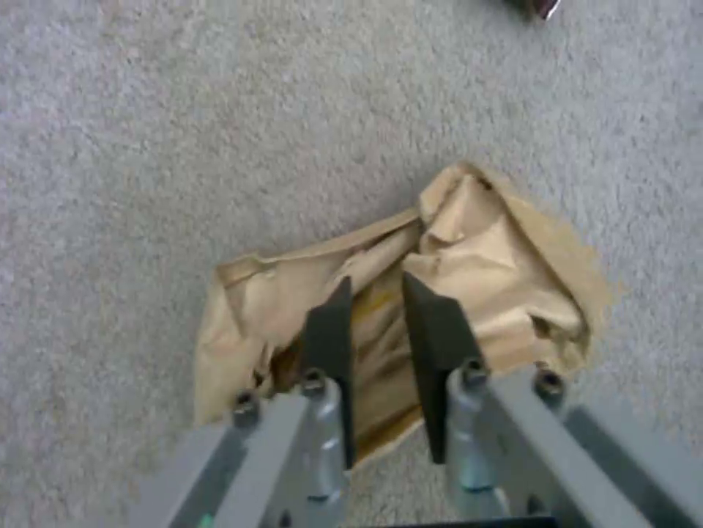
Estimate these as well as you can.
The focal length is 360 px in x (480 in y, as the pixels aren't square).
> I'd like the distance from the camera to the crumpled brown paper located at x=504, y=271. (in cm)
15.0
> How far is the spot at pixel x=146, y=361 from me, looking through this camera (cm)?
15.3
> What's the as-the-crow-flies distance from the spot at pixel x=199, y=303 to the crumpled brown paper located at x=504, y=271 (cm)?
13.2
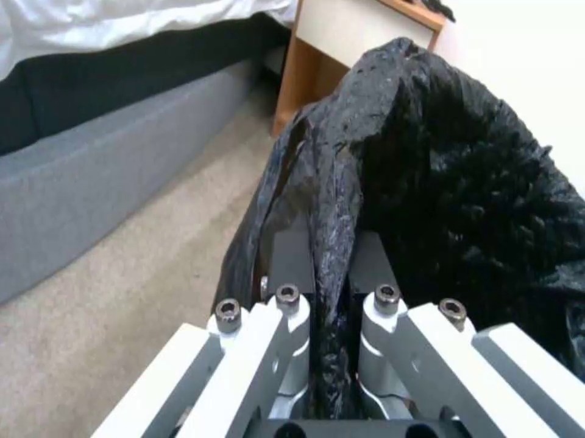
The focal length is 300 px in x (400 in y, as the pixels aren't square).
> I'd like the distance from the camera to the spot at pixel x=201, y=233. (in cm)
71.0
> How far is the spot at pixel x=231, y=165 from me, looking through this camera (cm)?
90.1
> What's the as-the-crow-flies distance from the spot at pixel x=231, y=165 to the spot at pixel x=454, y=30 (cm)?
81.5
